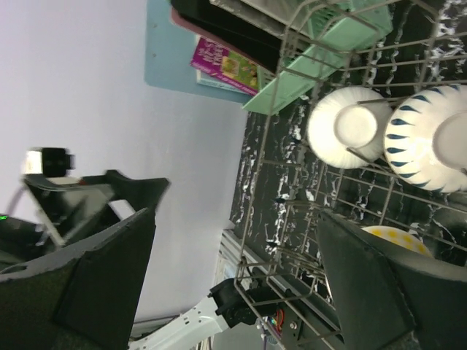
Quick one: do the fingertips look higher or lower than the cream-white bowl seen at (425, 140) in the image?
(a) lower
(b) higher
a
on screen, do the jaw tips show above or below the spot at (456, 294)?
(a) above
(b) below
a
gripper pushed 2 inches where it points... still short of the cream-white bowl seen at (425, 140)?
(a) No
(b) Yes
b
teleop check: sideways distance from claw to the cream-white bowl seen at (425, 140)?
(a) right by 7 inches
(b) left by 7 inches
a
